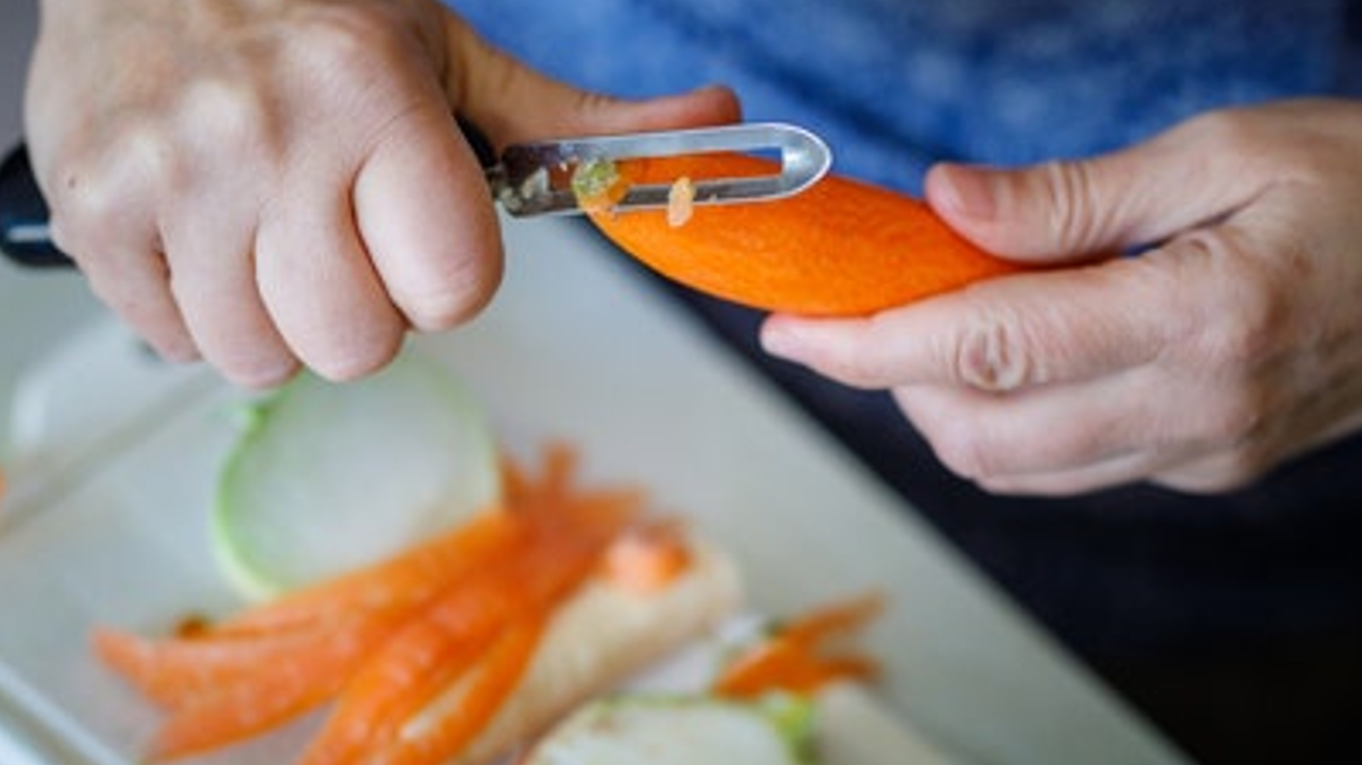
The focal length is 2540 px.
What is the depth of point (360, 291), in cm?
49.6
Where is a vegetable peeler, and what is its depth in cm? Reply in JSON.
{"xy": [510, 175], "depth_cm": 50.0}
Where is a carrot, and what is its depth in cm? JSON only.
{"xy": [797, 244], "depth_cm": 51.2}
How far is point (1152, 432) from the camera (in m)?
0.546
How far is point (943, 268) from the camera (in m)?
0.528
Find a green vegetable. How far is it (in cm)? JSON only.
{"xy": [349, 476], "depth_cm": 62.4}
